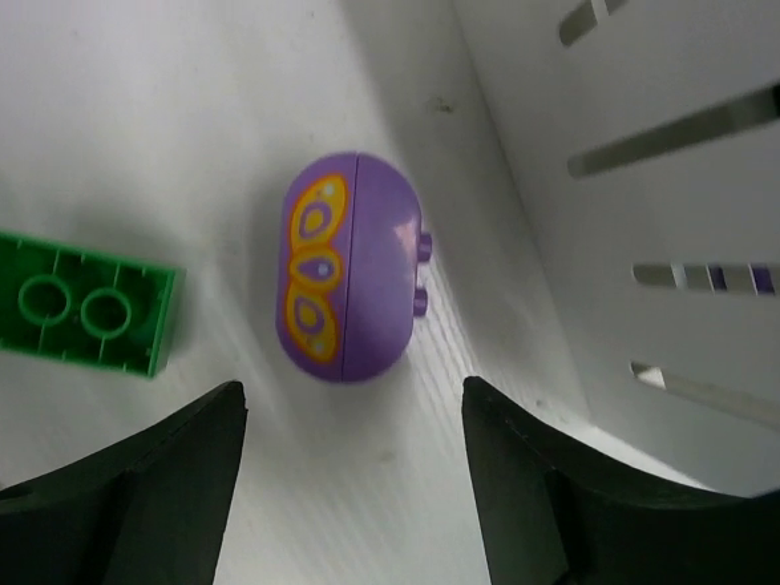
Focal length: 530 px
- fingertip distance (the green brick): 3.2 in
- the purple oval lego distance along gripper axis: 0.9 in
